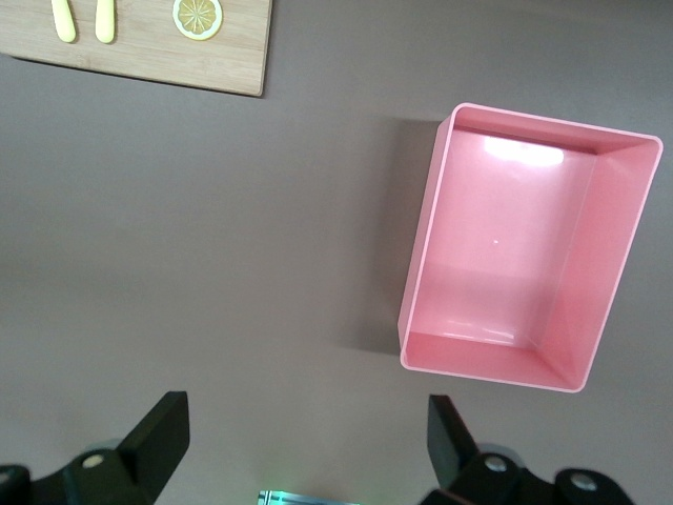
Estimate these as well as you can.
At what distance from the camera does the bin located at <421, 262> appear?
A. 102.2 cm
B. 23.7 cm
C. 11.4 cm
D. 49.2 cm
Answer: D. 49.2 cm
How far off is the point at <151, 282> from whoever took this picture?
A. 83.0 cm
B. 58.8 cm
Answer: B. 58.8 cm
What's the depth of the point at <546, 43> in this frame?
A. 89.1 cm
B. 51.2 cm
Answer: B. 51.2 cm
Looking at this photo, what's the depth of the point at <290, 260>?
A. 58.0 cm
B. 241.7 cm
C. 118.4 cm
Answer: A. 58.0 cm
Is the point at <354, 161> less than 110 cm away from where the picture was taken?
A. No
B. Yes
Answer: B. Yes
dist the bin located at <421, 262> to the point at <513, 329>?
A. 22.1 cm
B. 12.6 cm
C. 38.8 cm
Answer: A. 22.1 cm
